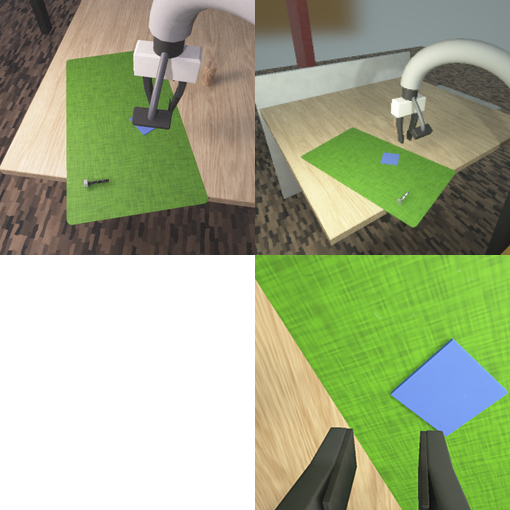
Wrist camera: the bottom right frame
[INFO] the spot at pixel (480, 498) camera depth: 28 centimeters
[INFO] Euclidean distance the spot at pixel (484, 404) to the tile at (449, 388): 3 centimeters
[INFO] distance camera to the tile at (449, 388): 20 centimeters
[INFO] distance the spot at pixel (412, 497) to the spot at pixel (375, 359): 18 centimeters
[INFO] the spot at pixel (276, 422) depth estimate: 25 centimeters
